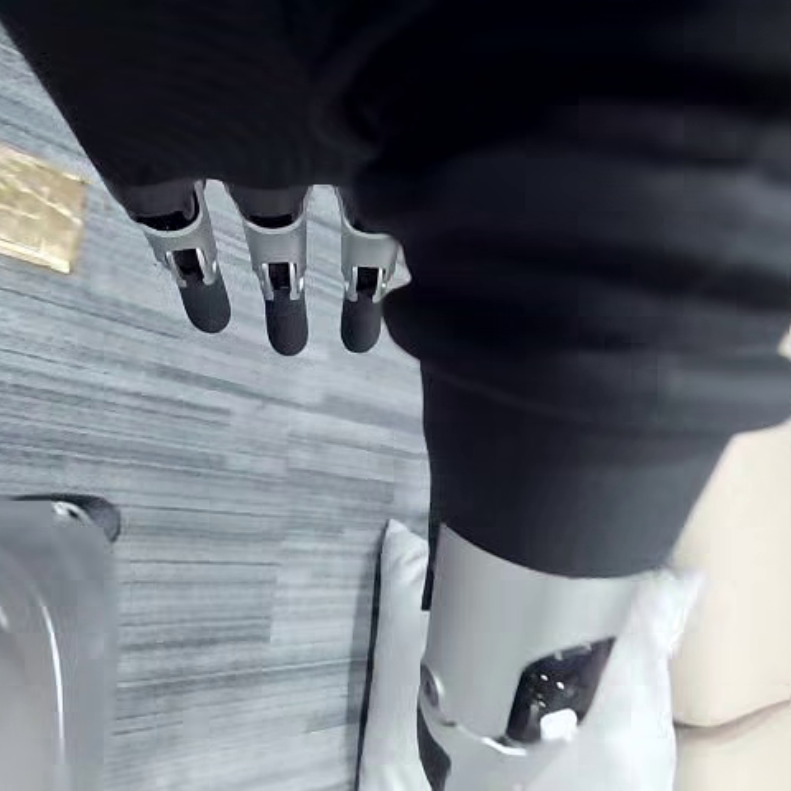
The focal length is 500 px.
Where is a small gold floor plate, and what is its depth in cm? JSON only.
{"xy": [18, 203], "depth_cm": 50.5}
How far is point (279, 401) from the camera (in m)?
0.664
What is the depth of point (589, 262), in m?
0.062
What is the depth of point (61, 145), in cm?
53.0
